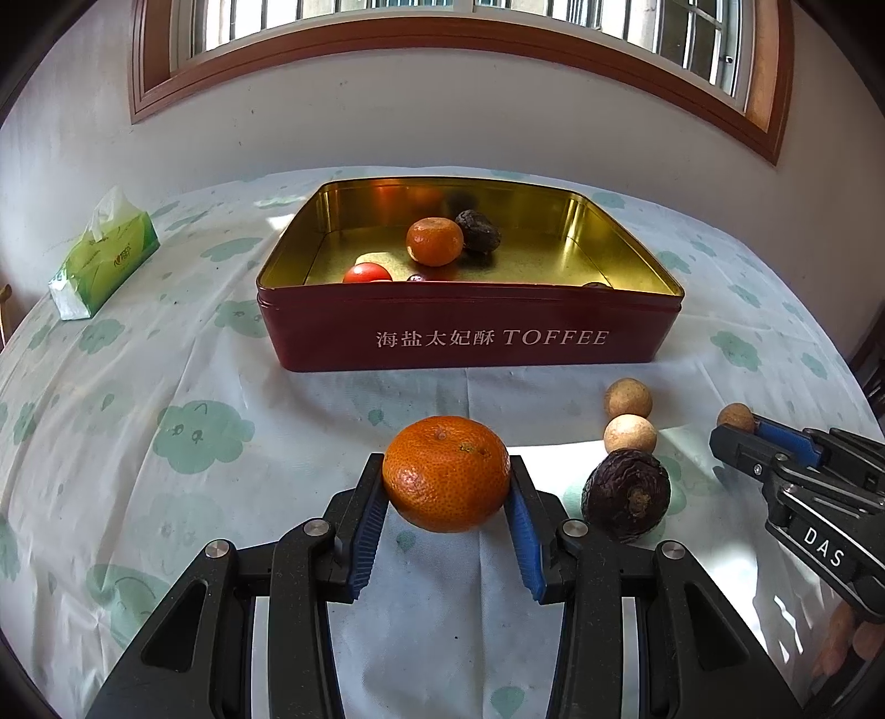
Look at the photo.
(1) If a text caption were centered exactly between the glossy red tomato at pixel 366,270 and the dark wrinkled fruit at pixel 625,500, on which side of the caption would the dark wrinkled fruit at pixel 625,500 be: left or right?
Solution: Right.
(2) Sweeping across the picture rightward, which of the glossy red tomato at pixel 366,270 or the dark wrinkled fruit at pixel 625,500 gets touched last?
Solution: The dark wrinkled fruit.
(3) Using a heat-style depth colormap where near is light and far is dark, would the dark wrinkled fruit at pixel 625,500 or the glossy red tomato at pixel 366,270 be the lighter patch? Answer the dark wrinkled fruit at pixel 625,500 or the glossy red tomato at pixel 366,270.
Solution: The dark wrinkled fruit.
